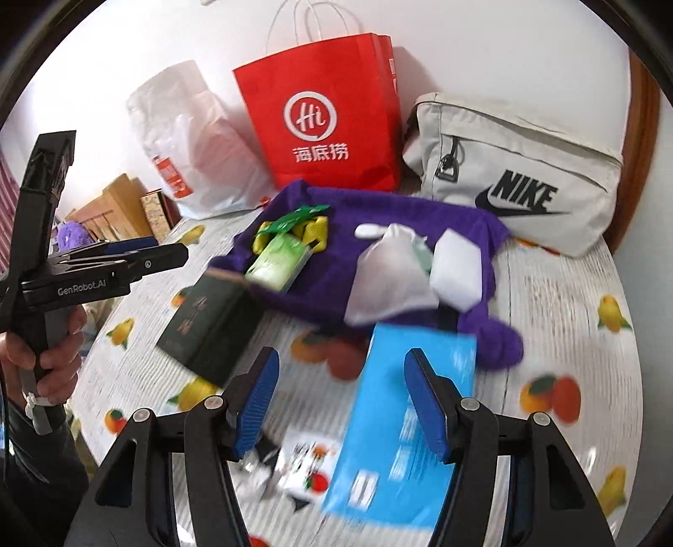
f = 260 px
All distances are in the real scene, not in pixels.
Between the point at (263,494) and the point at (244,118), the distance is 64.0 cm.
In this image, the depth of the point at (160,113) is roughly 27.6 cm.
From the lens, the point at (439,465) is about 13.1 cm away.
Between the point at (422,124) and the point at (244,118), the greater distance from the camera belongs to the point at (244,118).
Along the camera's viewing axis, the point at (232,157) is 39.5 cm out.
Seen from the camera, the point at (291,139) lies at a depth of 36.8 cm.
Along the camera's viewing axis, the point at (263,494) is 17.5 cm out.
